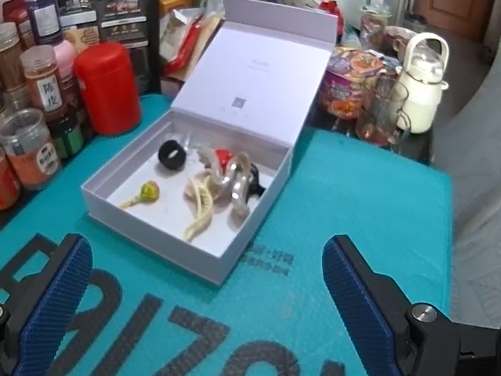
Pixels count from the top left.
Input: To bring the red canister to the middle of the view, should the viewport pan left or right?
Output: Left.
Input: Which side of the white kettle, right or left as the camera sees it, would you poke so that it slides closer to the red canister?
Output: Right.
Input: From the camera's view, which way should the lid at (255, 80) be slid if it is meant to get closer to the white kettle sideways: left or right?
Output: Right.
